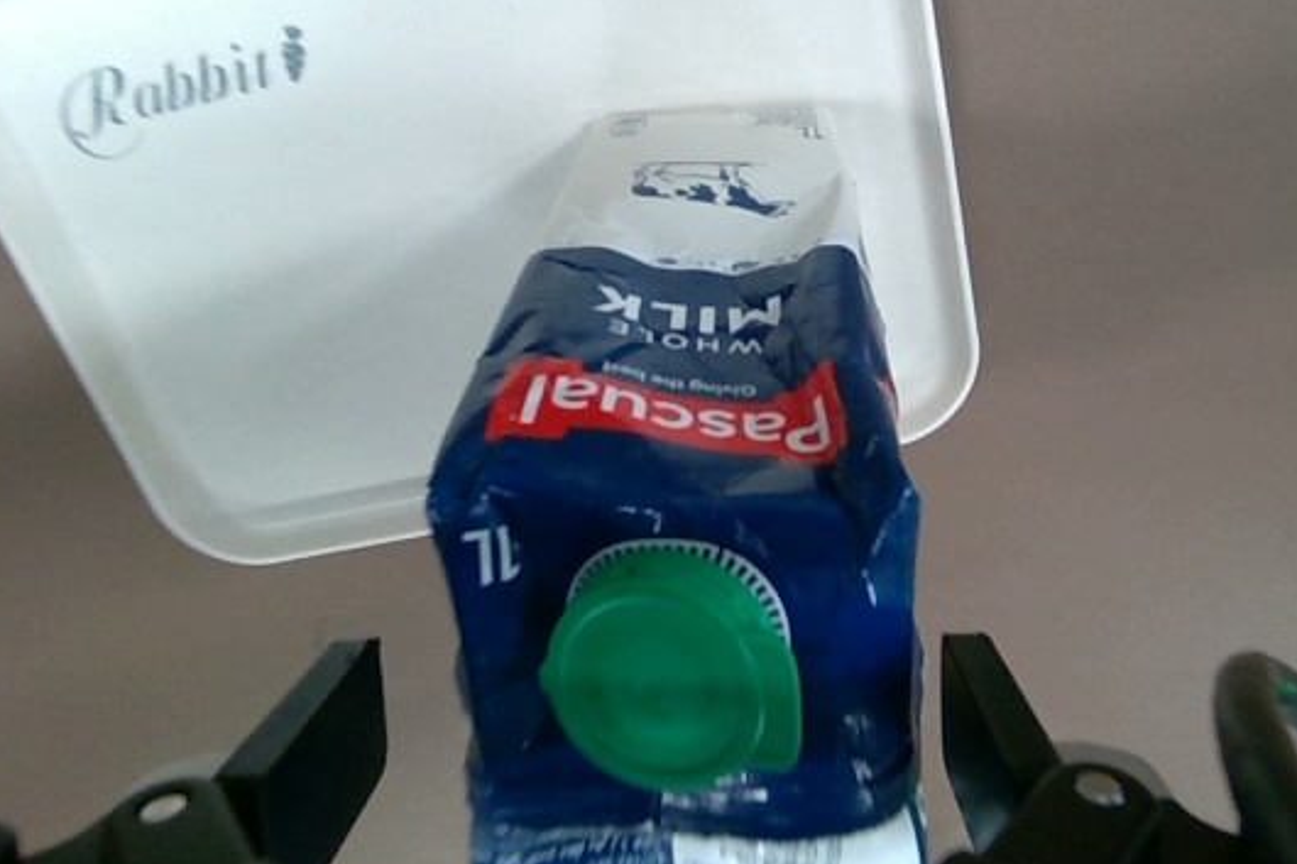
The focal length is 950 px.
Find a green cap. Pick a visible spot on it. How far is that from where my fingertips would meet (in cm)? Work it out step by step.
Where the fingertips would meet: pixel (663, 652), depth ≈ 16.4 cm
Green cap: pixel (666, 676), depth ≈ 12.1 cm
Ahead = object depth − fingertip depth = 12.1 − 16.4 = -4.3 cm
Right of the fingertips ≈ 0.3 cm
Down from the fingertips ≈ -1.2 cm
Straight-line distance = √(ahead² + right² + down²) = √((-4.3)² + 0.3² + (-1.2)²) = 4.5 cm
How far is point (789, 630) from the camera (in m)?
0.13
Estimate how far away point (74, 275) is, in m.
0.32
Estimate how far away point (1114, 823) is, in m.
0.10
